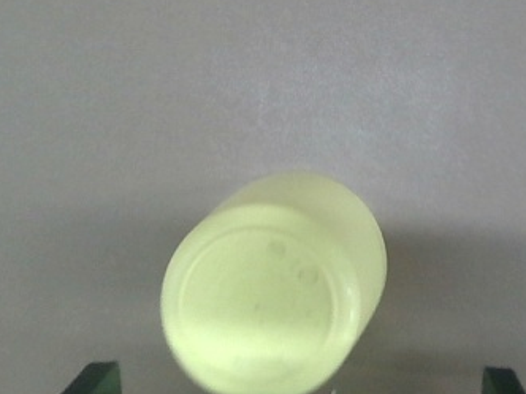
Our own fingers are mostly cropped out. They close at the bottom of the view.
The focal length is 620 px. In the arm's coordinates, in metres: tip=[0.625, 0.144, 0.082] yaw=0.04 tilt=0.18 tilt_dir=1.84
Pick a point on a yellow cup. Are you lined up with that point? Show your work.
Yellow cup: pixel (271, 291)
Where the gripper would land: (308, 378)
Gap right in the image ≈ -0.009 m
Gap up in the image ≈ 0.024 m
Image right, in the arm's axes = (cos(yaw), sin(yaw)) = (cos(0.04), sin(0.04)) = (0.999, 0.040)
Image up, in the arm's axes = (-sin(yaw), cos(yaw)) = (-0.040, 0.999)
Move = gap right × image right + gap up × image up = -0.009 × (0.999, 0.040) + 0.024 × (-0.040, 0.999) = (-0.010, 0.024) m
New position = tip + move = (0.625, 0.144) + (-0.010, 0.024) = (0.615, 0.168) m
Length of the move = √((-0.010)² + 0.024²) = 0.026 m
Lined up (within 0.02 m)? 0.026 ≥ 0.02, so no
